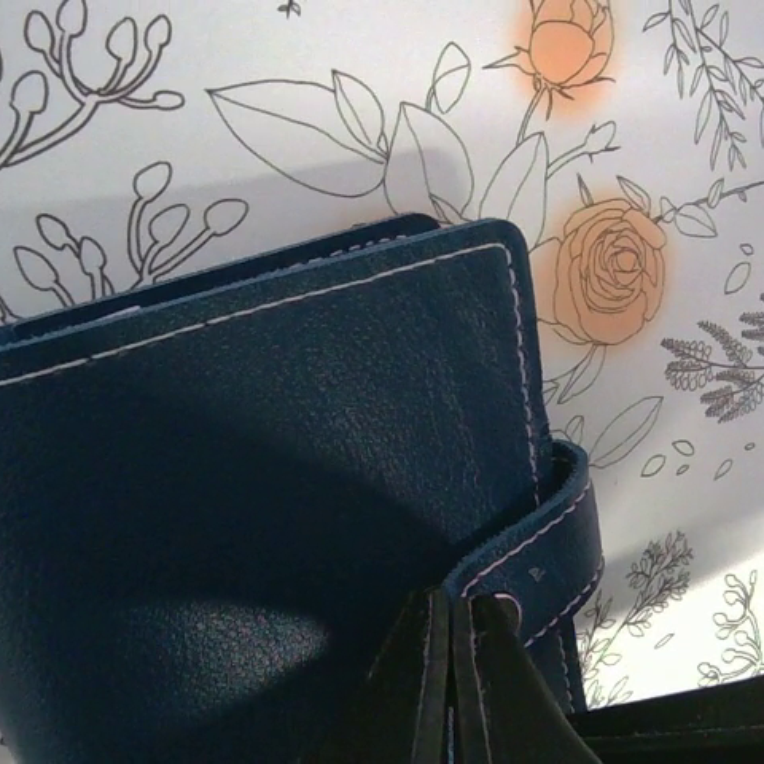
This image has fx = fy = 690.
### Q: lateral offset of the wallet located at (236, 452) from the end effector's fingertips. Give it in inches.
1.0 left

